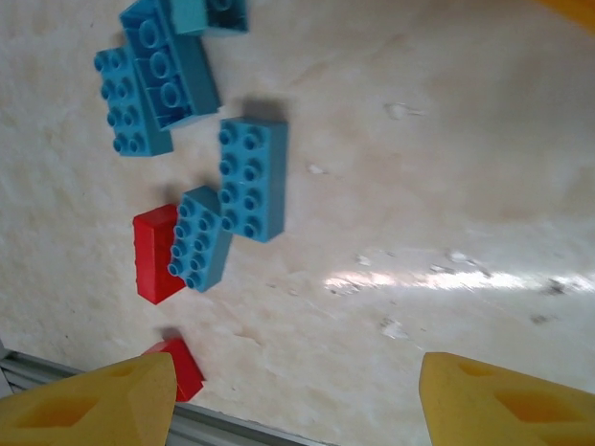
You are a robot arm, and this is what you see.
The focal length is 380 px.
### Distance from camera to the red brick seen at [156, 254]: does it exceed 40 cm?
No.

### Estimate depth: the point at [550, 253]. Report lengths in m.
0.156 m.

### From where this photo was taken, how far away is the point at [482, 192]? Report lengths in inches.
6.4 in.

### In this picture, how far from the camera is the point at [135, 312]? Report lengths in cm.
34.1 cm.

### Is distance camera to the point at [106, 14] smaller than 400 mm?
Yes.

